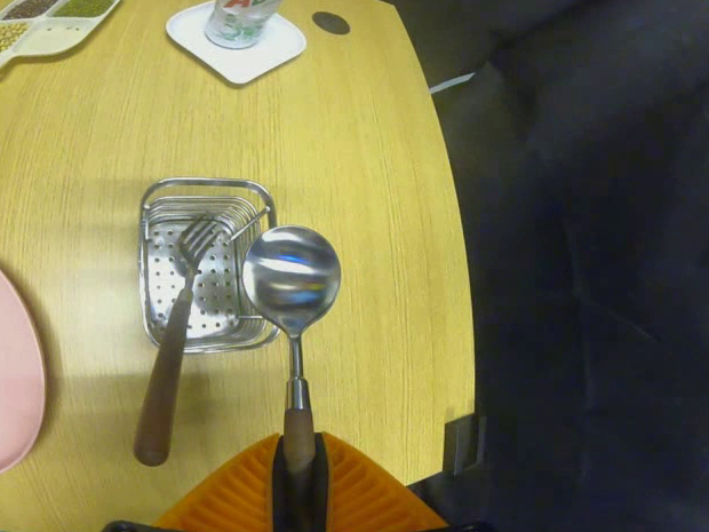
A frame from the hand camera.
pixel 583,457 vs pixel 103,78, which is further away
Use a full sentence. Of pixel 583,457 and pixel 103,78, the more remote from the camera is pixel 583,457.
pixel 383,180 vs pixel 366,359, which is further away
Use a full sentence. Of pixel 383,180 and pixel 366,359, the more remote from the camera is pixel 383,180.
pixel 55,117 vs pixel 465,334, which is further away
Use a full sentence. Of pixel 55,117 and pixel 465,334, the more remote from the camera is pixel 465,334.
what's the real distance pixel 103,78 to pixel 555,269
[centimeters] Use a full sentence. Going straight from pixel 103,78 to pixel 555,269 covers 71.5 cm.
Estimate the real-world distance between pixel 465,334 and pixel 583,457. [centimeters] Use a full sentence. The distance from pixel 465,334 to pixel 583,457 is 43.7 cm.
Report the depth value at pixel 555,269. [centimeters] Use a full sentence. Pixel 555,269 has a depth from the camera of 60.1 cm.
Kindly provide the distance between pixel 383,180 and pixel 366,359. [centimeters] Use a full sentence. A string stretched from pixel 383,180 to pixel 366,359 would measure 21.6 cm.
